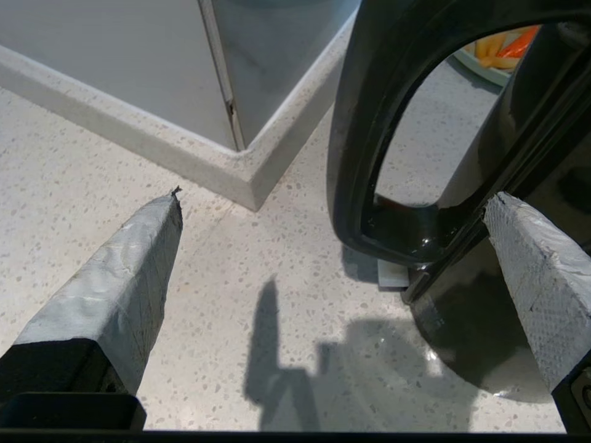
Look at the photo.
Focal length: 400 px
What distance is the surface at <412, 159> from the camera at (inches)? approx. 13.0in
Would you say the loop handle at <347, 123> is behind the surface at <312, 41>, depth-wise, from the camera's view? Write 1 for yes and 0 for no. 0
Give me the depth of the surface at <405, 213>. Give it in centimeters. approx. 18.2cm
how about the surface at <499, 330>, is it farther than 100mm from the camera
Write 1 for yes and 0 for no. 1
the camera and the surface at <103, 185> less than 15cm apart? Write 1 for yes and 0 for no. 0
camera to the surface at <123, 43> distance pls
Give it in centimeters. approx. 24.3cm
